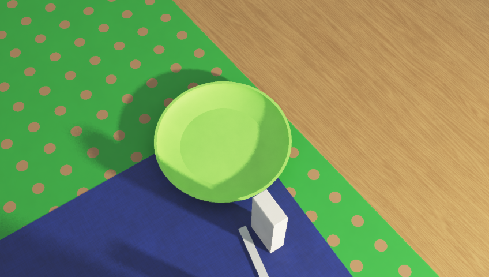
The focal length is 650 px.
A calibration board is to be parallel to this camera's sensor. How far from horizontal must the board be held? 29°
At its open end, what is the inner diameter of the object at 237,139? 17.2 centimetres
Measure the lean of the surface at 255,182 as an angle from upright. 67°
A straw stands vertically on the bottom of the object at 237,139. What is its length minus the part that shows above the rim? 1.8 centimetres
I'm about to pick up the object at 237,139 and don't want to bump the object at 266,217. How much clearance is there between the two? 2.5 centimetres
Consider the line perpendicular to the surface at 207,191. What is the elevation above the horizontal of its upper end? 66°
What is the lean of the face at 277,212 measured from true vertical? 90°
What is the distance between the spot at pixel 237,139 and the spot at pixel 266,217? 17.0 centimetres
